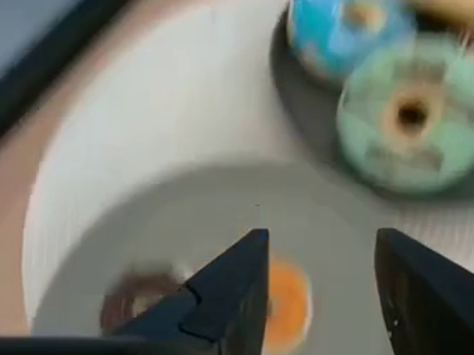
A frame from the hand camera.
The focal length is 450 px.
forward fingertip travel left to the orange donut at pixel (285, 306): 3.5 inches.
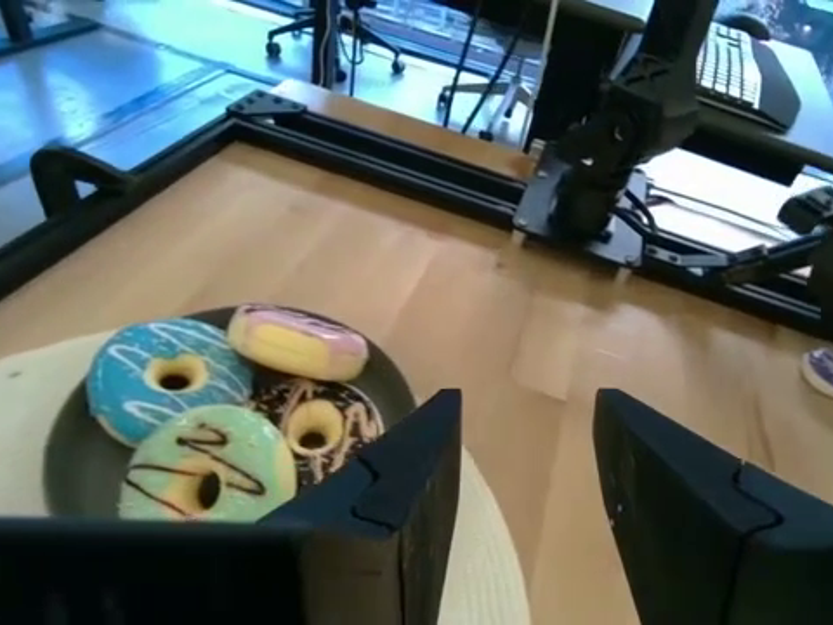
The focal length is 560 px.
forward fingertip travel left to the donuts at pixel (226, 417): 5.5 inches.
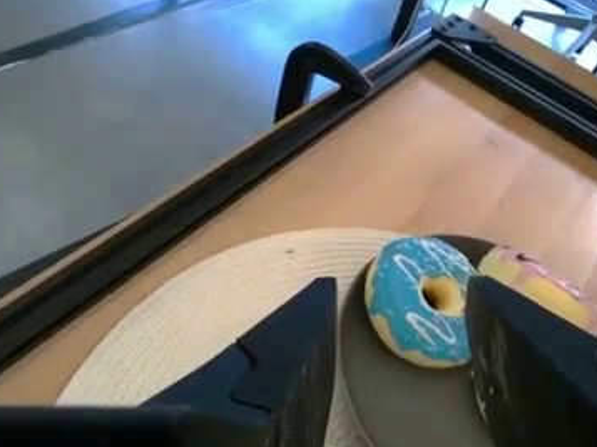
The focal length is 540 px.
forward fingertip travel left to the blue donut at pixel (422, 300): 7.4 inches.
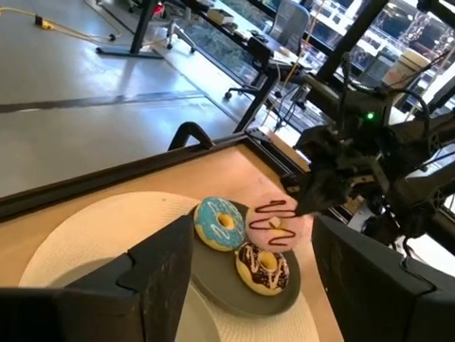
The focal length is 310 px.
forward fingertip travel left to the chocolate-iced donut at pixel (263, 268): 10.2 inches.
